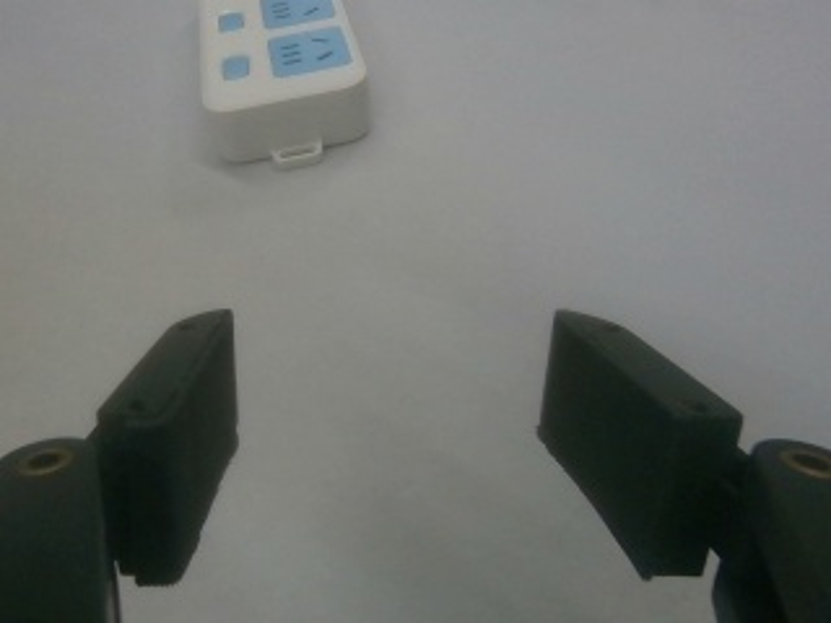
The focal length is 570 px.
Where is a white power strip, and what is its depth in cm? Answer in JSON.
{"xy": [284, 66], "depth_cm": 24.3}
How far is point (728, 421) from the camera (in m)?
0.067
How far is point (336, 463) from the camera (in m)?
0.168
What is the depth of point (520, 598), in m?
0.142
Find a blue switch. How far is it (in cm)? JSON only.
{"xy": [237, 63], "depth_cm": 25.0}
